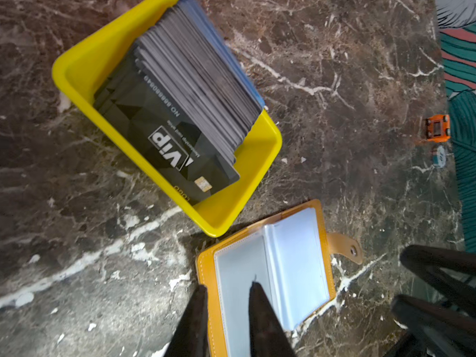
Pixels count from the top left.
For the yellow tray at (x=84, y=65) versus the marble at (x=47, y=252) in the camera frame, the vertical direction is up.
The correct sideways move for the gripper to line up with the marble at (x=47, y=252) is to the left.
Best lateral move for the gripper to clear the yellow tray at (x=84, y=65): right.
